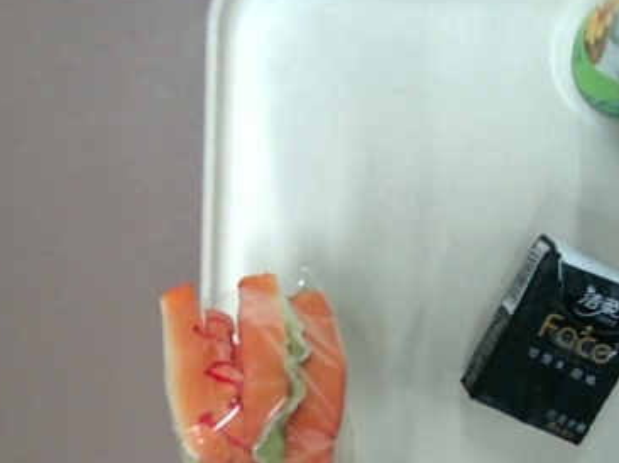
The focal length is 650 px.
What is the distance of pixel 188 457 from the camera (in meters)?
0.14

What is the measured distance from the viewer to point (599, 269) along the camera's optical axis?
0.26 meters

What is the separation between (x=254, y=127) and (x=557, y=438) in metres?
0.19

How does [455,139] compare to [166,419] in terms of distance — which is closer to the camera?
[455,139]

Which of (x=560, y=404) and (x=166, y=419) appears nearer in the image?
(x=560, y=404)

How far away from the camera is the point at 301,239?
0.28 meters

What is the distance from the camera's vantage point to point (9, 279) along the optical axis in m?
0.29

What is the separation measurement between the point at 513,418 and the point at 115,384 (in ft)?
0.60

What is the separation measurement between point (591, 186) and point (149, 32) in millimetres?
195

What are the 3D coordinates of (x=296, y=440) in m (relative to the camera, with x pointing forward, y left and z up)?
(0.146, 0.003, -0.048)

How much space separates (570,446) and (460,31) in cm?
18.9

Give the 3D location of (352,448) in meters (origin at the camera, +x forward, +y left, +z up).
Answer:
(0.291, -0.020, -0.099)

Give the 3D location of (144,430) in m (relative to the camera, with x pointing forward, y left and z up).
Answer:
(0.298, 0.077, -0.093)

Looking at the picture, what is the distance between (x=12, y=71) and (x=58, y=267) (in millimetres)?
85

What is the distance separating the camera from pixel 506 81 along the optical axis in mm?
272

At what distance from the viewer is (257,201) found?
0.28m

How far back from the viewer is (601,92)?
10.09 inches

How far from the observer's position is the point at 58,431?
299 millimetres

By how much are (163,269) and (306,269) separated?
64 millimetres

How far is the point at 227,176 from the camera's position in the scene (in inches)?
11.00
